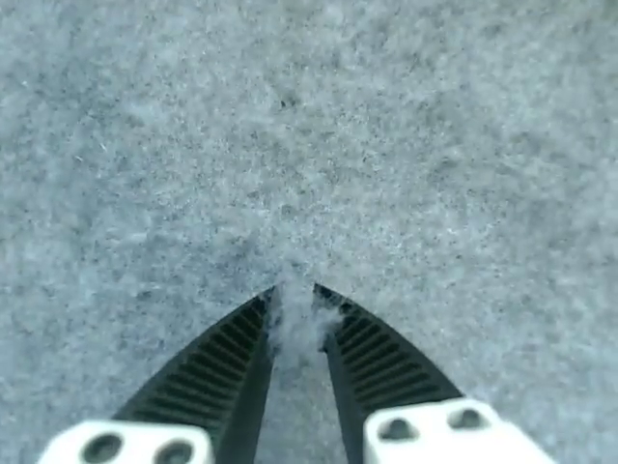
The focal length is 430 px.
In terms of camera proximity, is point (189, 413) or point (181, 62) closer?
point (189, 413)

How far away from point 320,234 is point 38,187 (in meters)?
0.10

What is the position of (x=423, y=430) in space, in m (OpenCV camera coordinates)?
(0.020, 0.034, 0.075)

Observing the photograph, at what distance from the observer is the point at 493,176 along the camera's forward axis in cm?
12.7

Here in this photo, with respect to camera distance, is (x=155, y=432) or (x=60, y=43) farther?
(x=60, y=43)

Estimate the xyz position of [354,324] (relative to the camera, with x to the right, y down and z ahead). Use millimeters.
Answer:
(12, 24, 114)

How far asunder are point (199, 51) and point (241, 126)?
2.9cm

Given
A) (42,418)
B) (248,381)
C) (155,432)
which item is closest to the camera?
(155,432)

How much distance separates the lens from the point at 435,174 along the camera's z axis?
0.13 meters

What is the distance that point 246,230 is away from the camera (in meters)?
0.14

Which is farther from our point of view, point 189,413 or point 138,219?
point 138,219

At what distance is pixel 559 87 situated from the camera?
0.13m

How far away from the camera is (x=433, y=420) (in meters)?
0.08

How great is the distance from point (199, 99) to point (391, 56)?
0.204 ft

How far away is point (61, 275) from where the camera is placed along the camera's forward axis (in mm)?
146

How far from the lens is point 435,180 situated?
0.13 m

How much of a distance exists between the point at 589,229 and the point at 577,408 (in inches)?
1.97

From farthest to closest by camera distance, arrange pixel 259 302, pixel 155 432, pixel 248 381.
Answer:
pixel 259 302
pixel 248 381
pixel 155 432

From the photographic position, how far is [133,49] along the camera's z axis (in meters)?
0.15

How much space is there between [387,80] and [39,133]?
0.12 m

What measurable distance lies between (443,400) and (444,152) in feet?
0.24

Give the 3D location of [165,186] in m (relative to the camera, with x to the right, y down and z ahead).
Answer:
(-0.046, -0.015, 0.142)

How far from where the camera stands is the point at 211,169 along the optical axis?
0.460ft
